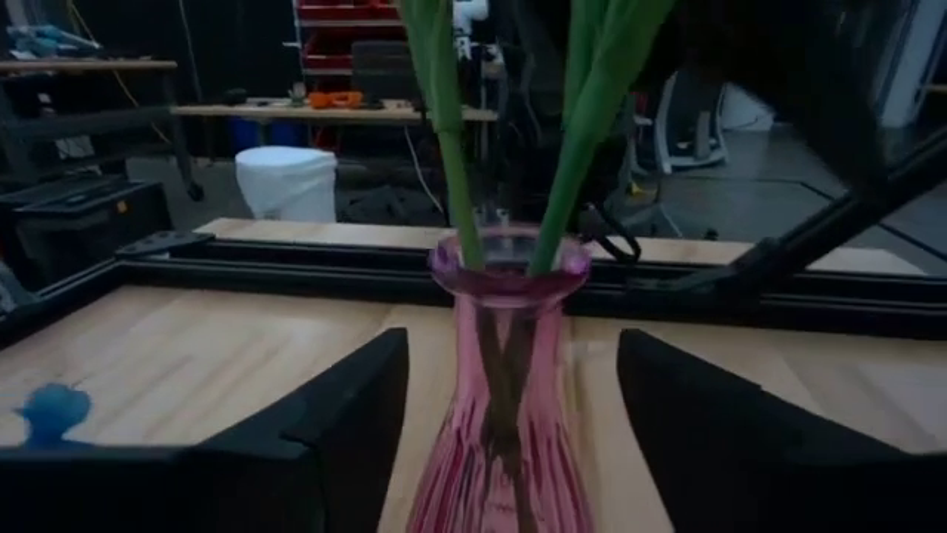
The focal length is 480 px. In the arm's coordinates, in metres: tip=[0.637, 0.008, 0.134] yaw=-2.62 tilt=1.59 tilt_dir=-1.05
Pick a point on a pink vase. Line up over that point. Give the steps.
Pink vase: at (500, 481)
Where the gripper would land: (520, 354)
Gap right in the image ~ -0.004 m
Gap up in the image ~ -0.003 m
Image right, in the arm's axes = (cos(yaw), sin(yaw)) = (cos(-2.62), sin(-2.62)) = (-0.867, -0.498)
Image up, in the arm's axes = (-sin(yaw), cos(yaw)) = (0.498, -0.867)
Move = gap right * image right + gap up * image up = -0.004 * (-0.867, -0.498) + (-0.003) * (0.498, -0.867) = (0.002, 0.005) m
Goal = tip + move = (0.637, 0.008) + (0.002, 0.005) = (0.639, 0.013) m
Length of the move = sqrt(0.002**2 + 0.005**2) = 0.005 m
Lined up already (within 0.02 m)? 0.005 < 0.02, so yes
